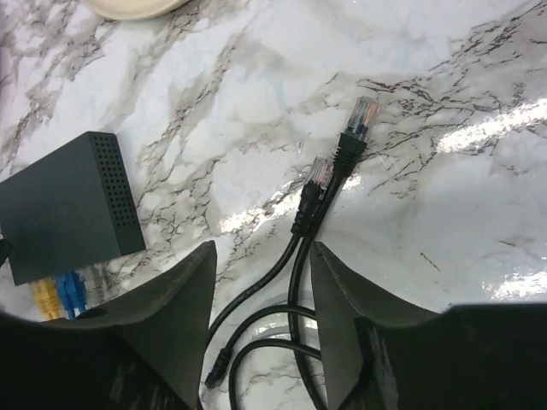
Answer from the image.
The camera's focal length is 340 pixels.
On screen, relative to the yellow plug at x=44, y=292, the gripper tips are higher.
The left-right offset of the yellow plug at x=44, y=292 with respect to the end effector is 0.21 meters left.
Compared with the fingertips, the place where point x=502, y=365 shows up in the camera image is lower.
